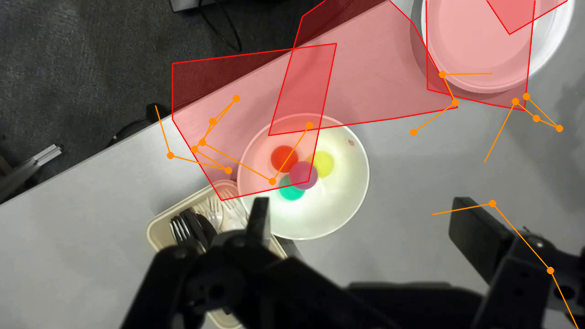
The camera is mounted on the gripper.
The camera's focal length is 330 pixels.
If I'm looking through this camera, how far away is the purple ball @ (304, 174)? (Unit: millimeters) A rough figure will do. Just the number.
466
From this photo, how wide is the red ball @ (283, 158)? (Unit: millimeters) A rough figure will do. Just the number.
37
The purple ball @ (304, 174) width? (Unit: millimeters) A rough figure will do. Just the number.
40
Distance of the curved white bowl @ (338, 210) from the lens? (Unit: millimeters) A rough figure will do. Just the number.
487
